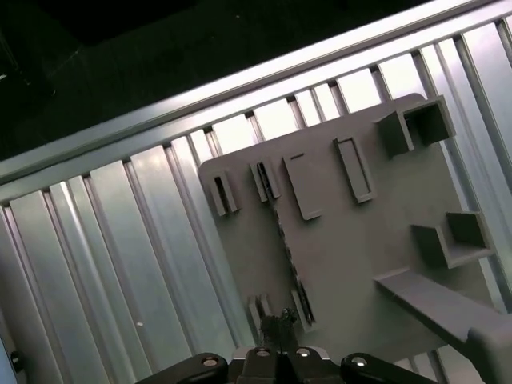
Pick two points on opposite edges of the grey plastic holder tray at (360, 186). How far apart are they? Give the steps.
Real size ≈ 21.6 cm
Edges: (317, 126), (395, 360)
Size in the image = √((395 − 317)² + (360 − 126)²) = 247 px
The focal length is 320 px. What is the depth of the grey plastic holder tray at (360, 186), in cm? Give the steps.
Distance = focal length × real size / size in the image = 320 × 21.6 / 247 = 28.0 cm
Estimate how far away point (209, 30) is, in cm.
109.9
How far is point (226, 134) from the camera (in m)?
0.282
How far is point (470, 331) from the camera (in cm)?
14.9
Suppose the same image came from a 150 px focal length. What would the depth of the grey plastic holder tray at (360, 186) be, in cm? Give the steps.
Distance = focal length × real size / size in the image = 150 × 21.6 / 247 = 13.1 cm
